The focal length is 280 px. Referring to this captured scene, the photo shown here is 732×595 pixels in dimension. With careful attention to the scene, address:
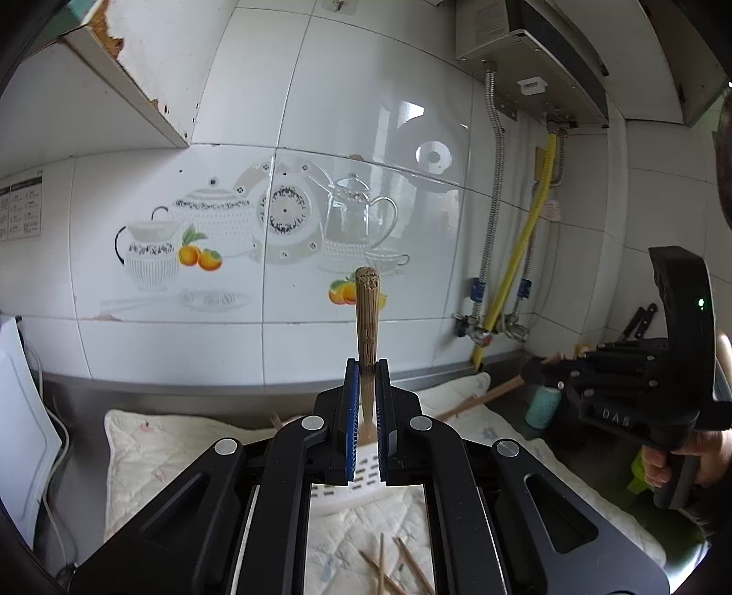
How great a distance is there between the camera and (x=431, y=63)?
37.0 centimetres

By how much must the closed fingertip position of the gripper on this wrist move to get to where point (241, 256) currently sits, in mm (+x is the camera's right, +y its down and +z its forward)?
(-175, -89, 226)

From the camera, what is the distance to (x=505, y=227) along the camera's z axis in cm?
54.2

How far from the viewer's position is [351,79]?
13.19 inches

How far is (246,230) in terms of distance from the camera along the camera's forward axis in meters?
0.349

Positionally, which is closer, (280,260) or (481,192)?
(280,260)

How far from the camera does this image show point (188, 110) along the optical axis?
22.7cm

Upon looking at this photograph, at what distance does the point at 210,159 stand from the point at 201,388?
1.117 feet

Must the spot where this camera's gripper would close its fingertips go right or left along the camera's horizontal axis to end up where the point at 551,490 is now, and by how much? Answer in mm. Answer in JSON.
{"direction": "right", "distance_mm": 44}

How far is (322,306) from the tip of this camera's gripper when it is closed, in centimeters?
30.7

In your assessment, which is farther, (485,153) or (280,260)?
(485,153)

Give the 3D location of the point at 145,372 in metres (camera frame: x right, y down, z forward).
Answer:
(-0.355, 0.122, 0.331)

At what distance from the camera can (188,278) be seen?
13.03 inches

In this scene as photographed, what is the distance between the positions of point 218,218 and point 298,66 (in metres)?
0.251

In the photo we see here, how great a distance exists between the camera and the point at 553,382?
16.7cm

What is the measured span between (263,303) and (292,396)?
0.158m

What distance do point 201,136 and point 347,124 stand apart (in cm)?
21.0

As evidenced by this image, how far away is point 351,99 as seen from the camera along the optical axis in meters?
0.347

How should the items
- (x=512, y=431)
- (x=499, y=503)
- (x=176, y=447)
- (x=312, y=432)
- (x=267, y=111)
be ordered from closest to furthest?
(x=499, y=503)
(x=312, y=432)
(x=267, y=111)
(x=176, y=447)
(x=512, y=431)

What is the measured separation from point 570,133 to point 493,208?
407 millimetres

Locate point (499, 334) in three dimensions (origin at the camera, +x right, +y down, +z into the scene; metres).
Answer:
(0.313, 0.093, 0.624)

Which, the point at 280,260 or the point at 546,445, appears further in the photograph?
the point at 546,445

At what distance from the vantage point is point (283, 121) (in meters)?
0.322

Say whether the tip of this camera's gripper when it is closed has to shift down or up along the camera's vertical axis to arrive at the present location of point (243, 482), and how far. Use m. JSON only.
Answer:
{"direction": "down", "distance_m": 0.017}

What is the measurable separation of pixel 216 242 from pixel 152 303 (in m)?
0.134

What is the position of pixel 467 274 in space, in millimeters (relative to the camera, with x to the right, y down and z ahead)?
(194, -42, 531)

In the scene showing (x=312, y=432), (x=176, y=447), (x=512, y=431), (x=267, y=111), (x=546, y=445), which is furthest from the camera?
(x=512, y=431)
